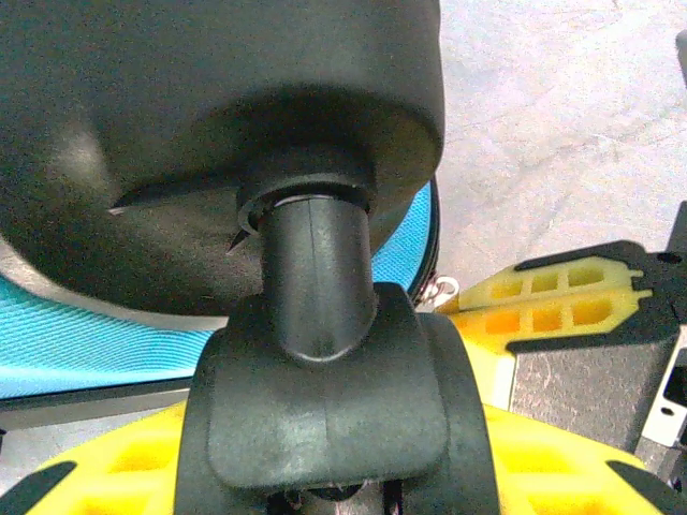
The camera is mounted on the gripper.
Query: Compute the depth of the surface at x=513, y=152 in camera coordinates.
Result: That's 0.276m.
Query: For the surface at x=159, y=246 and the surface at x=287, y=322, whose distance to the camera is larger?
Result: Looks like the surface at x=159, y=246.
Query: which one closer to camera, the surface at x=636, y=223 or the surface at x=112, y=466?
Result: The surface at x=112, y=466, by the look of it.
Query: Could you figure out which of the surface at x=341, y=343 and the surface at x=615, y=69 is farther away?
Result: The surface at x=615, y=69 is deeper.
Query: Estimate how far the surface at x=287, y=322 lies from the surface at x=112, y=466 in the physical scene.
Result: ~0.036m
Query: Can you measure the surface at x=513, y=152 to the surface at x=615, y=69?
Result: Looks like 0.093m.
